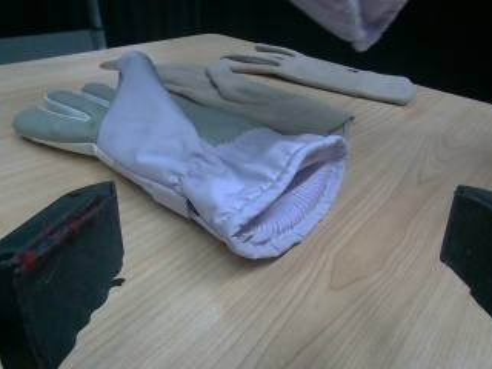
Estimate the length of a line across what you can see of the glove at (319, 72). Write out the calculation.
Physical span ≈ 23.6 cm
Endpoints: (232, 54), (414, 92)
Span in the image = sqrt((414 - 232)^2 + (92 - 54)^2) = 186 px
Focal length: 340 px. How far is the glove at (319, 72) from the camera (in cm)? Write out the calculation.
Distance = focal length * physical span / span in the image = 340 * 23.6 / 186 = 43.1 cm
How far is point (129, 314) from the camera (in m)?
0.14
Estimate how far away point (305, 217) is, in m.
0.19
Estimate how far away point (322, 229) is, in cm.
19.5
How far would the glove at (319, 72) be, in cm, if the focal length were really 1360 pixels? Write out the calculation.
Distance = focal length * physical span / span in the image = 1360 * 23.6 / 186 = 172.6 cm
